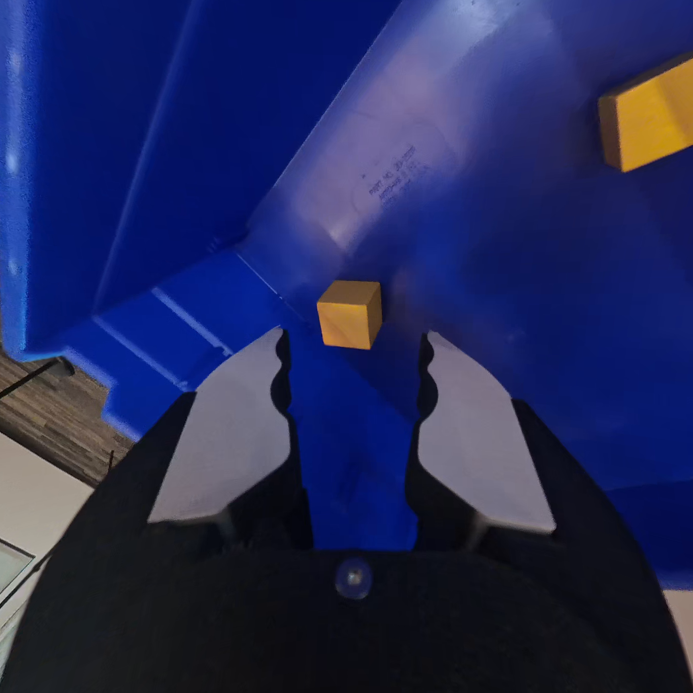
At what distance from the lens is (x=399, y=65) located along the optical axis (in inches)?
4.50

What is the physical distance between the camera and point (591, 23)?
0.09m

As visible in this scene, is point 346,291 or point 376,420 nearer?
point 346,291

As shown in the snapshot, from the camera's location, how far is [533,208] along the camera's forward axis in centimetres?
12.3

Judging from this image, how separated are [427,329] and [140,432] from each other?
5.38 inches

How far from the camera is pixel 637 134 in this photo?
0.09 meters

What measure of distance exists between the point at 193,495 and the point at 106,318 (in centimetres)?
10.0

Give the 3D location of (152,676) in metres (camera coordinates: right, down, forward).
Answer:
(-0.024, 0.041, 0.039)

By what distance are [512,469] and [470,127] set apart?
0.12m

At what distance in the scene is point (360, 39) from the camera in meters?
0.10

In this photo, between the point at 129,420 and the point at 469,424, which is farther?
the point at 129,420

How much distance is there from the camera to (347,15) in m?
0.09

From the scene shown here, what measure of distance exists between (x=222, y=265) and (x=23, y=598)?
4494 millimetres

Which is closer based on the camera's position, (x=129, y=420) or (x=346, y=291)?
(x=129, y=420)

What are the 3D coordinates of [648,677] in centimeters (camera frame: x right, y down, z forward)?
(4.1, 4.5, 4.1)

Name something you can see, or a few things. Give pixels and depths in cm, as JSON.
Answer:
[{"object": "divider wall", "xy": [207, 119], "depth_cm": 8.6}, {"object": "blue box", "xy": [514, 346], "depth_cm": 15.9}, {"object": "small yellow cube", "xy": [349, 315], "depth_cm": 14.9}]

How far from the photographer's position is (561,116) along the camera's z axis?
4.18 inches

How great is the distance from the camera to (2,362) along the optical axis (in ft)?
7.96
